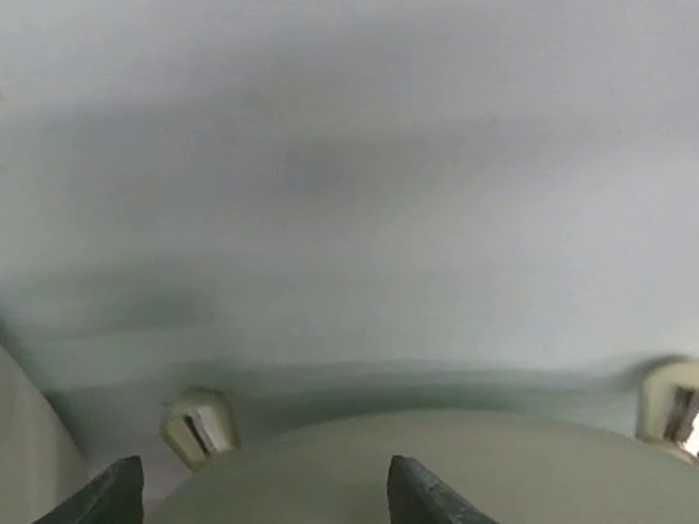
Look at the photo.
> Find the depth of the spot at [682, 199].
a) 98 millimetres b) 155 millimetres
b
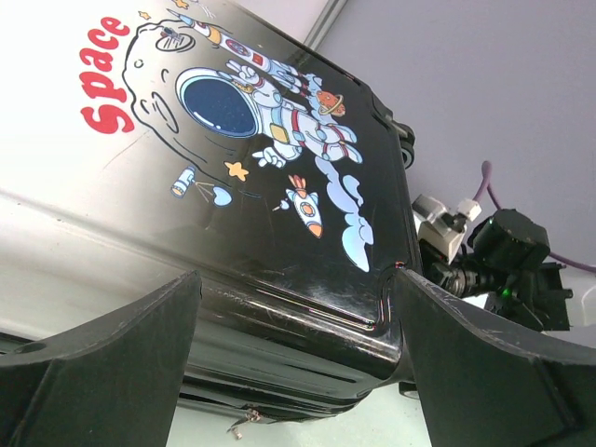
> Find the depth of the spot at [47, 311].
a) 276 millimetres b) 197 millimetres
b
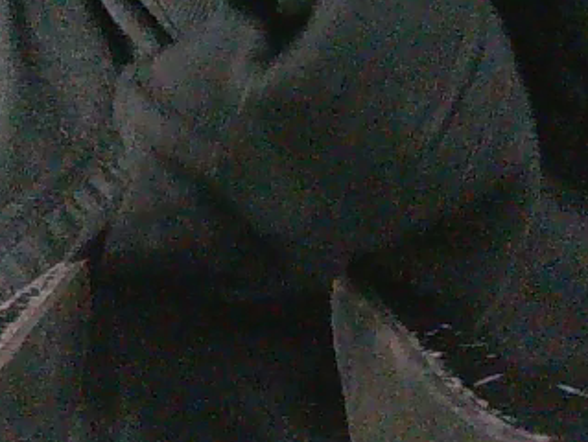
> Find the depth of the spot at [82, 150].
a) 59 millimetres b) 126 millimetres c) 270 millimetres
b
